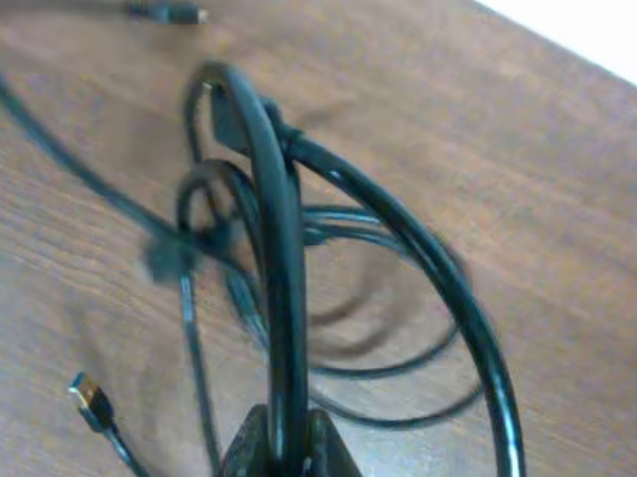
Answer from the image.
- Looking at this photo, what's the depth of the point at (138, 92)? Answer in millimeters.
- The depth is 277 millimeters.
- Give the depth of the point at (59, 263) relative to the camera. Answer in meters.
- Depth: 0.267 meters.
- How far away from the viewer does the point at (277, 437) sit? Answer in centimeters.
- Close to 7.4 centimeters.
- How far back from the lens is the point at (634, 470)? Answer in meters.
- Estimated at 0.310 meters.
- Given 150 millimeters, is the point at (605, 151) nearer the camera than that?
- no
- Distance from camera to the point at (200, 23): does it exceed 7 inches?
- yes
